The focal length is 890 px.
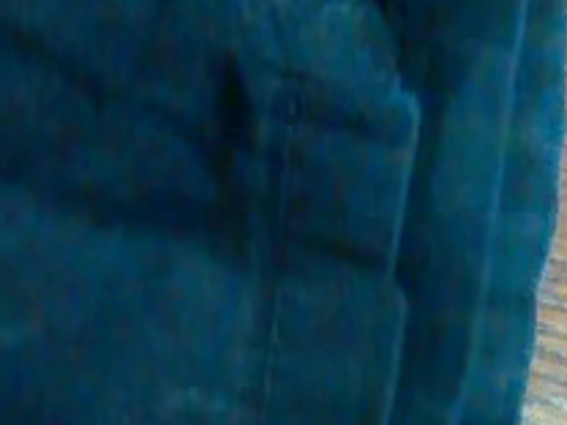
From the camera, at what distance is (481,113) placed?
0.11 m

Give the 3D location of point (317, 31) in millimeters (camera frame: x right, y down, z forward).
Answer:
(3, -20, 103)

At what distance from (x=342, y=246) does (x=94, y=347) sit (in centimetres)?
3.1

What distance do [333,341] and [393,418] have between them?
0.036 feet

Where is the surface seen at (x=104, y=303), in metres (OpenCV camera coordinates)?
(-0.021, 0.011, 0.104)

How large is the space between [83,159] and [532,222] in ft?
0.17

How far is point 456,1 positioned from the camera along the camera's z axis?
0.10 meters

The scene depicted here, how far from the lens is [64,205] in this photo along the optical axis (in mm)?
105

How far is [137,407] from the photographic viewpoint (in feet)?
0.34

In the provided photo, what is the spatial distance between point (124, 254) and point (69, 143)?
1.5cm

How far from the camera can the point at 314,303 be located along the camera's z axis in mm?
105

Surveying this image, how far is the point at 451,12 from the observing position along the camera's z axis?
0.344ft

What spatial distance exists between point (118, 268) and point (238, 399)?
2.1cm

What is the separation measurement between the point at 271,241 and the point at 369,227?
11mm

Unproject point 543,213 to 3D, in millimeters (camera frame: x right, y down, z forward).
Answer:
(27, 0, 107)

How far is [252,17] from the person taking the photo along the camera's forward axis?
103mm

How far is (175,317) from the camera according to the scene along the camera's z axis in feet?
0.34

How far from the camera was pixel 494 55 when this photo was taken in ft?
0.35
